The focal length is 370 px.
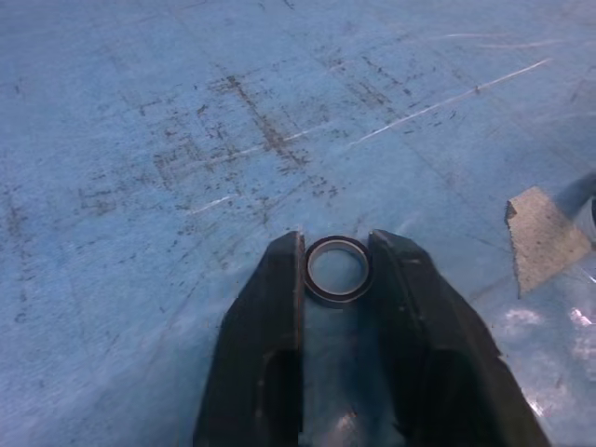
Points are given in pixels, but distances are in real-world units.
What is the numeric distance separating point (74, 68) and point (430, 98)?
0.152 m

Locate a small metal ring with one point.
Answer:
(337, 270)

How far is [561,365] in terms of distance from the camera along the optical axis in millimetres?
88

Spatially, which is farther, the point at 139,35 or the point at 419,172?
the point at 139,35

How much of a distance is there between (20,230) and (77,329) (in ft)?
0.140

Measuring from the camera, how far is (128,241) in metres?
0.109

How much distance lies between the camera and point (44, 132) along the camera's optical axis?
5.40 inches

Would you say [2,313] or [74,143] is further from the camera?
[74,143]

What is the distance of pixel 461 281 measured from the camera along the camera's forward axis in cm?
10.0

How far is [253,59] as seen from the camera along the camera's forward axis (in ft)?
0.516

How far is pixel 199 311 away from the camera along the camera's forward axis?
9.7 centimetres

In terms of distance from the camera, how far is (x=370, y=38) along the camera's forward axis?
0.163 m

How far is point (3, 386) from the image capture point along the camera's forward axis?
88 mm

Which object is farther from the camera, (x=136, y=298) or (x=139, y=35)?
(x=139, y=35)

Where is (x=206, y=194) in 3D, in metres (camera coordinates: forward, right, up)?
(0.118, -0.030, 0.010)

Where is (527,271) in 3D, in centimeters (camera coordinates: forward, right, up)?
(10.1, 6.4, -1.3)

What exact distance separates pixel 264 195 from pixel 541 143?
0.322 ft

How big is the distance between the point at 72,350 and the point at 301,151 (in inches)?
3.52
